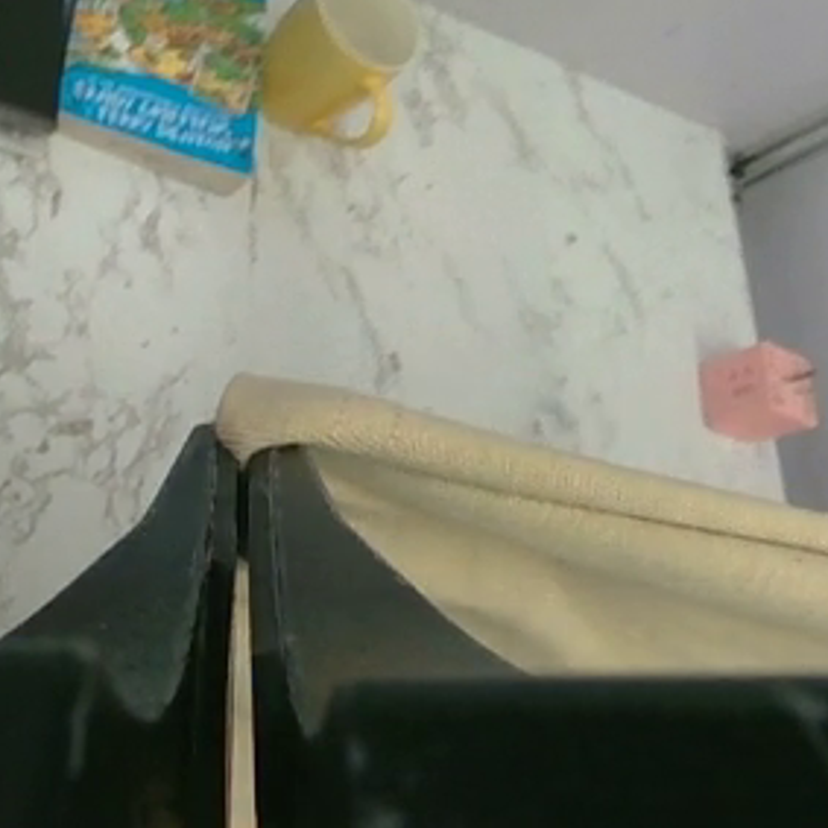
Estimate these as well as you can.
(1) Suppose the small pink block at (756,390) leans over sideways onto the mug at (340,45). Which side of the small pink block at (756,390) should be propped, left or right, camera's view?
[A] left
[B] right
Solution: A
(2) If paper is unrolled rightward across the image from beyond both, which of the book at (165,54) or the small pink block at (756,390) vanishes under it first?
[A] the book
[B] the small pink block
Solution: A
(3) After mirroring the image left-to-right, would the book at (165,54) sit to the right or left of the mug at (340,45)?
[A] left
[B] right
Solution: B
